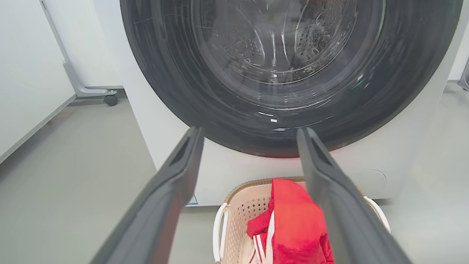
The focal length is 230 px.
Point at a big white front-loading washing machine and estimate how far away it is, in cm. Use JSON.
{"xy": [279, 25], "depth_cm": 39.2}
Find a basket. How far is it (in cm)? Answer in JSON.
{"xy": [245, 204], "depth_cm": 49.9}
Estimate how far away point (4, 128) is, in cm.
72.4
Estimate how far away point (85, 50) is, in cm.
102.3
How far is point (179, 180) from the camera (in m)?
0.076
